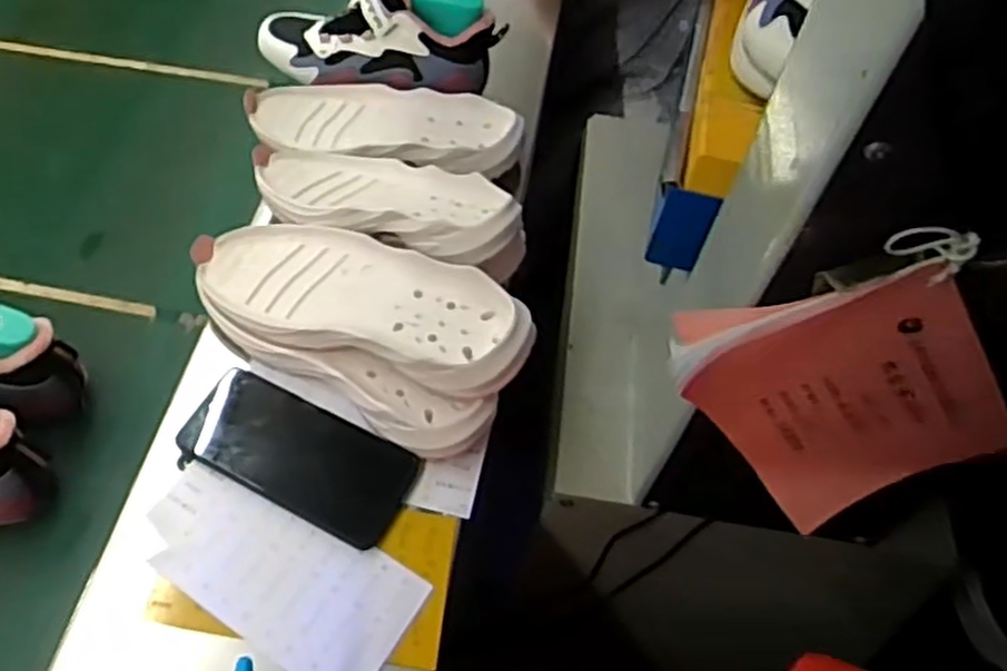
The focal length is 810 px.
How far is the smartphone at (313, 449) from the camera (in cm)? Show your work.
Opposite edges: (197, 408), (401, 511)
True size across the line of sight ≈ 16.5 cm
Size in pixels = √((401 − 197)² + (511 − 408)²) = 229 px
Distance = focal length × true size ÷ size in pixels = 810 × 16.5 ÷ 229 = 58.4 cm
